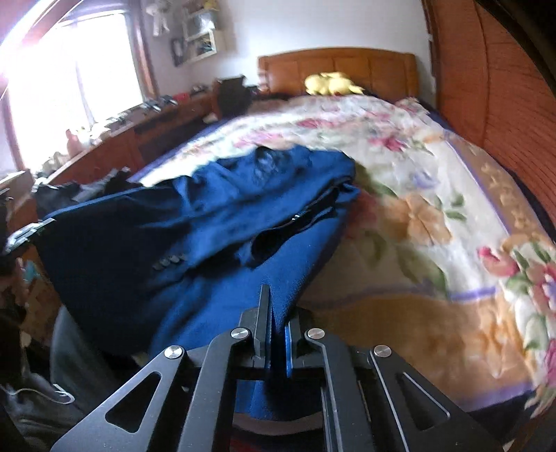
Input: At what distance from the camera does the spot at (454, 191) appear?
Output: It's roughly 33.2 cm from the lens.
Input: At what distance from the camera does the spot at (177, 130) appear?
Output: It's roughly 139.1 cm from the lens.
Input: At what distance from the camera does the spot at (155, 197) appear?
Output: It's roughly 34.3 cm from the lens.
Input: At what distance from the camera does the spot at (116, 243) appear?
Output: It's roughly 23.2 cm from the lens.
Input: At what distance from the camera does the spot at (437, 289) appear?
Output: It's roughly 19.6 cm from the lens.
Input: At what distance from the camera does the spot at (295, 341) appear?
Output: It's roughly 7.5 cm from the lens.
